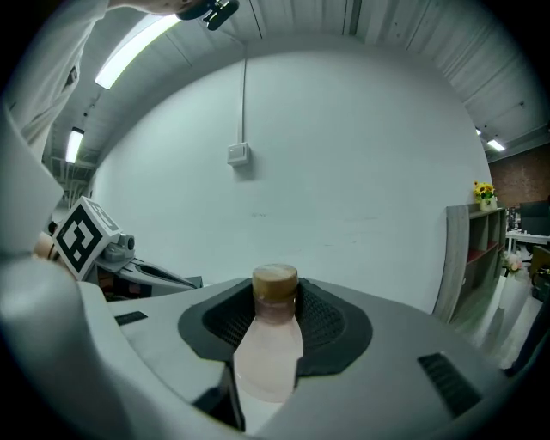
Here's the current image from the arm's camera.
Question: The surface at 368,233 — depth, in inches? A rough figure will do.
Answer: approximately 18 in

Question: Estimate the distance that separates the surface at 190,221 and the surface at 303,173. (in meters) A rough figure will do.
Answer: approximately 0.59 m

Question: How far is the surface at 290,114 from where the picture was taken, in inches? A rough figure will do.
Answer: approximately 20 in

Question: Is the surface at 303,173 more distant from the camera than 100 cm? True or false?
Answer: false

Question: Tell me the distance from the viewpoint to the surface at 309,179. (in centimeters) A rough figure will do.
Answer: approximately 49 cm

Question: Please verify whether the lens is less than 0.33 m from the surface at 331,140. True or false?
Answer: false

